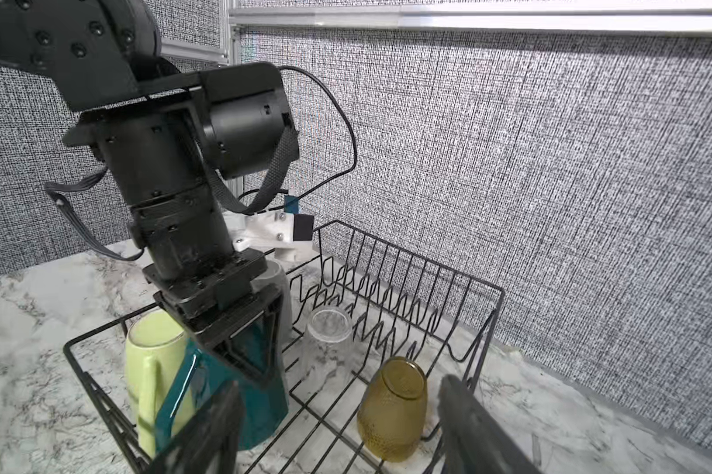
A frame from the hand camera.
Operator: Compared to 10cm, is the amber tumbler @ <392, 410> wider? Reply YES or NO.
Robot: NO
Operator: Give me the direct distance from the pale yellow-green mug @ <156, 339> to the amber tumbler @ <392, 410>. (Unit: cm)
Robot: 24.7cm
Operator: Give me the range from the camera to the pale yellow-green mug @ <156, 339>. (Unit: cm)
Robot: 29.3cm
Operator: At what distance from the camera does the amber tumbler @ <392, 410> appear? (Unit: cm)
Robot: 30.0cm
